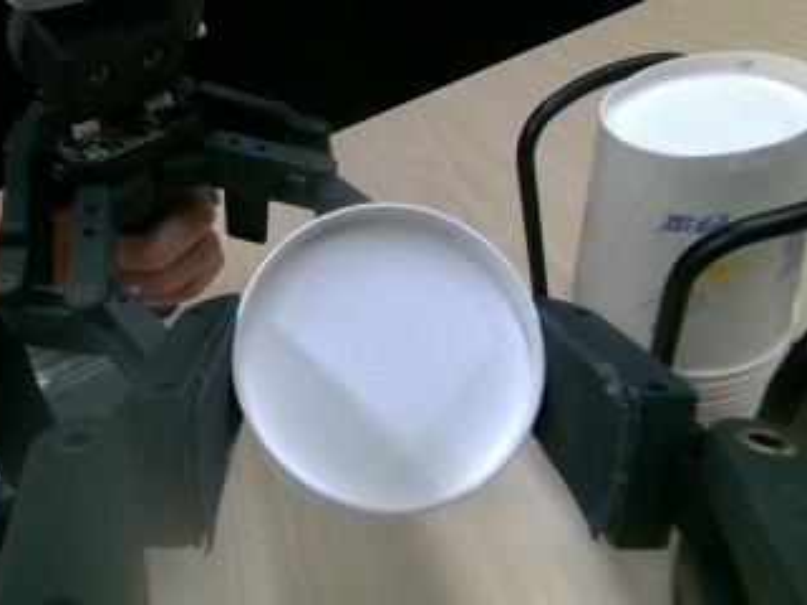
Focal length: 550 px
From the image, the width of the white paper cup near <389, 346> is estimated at 0.049 meters.
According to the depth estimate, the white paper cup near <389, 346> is 0.088 meters from the camera.
